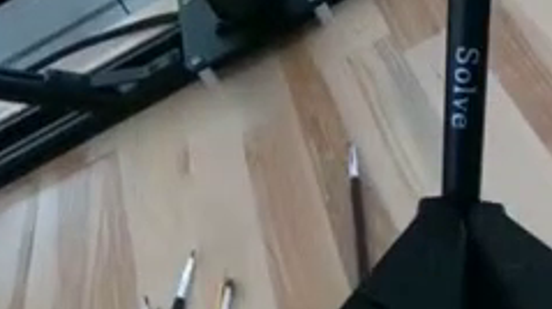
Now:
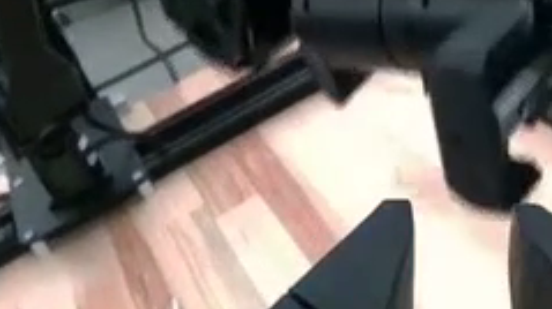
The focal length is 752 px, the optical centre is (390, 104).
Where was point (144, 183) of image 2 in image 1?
[321, 5]
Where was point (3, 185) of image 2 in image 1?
[174, 4]
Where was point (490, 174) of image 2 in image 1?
moved
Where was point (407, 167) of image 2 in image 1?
out of view
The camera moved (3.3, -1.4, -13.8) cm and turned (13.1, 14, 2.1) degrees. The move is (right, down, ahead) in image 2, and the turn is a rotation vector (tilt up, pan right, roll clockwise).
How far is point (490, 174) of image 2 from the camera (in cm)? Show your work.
Match in image 1: it moved, so can't triangulate
Depth by eye ≈ 21.2 cm
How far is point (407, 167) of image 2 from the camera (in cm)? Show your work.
Match in image 1: out of view, so can't triangulate
Depth by eye ≈ 64.2 cm
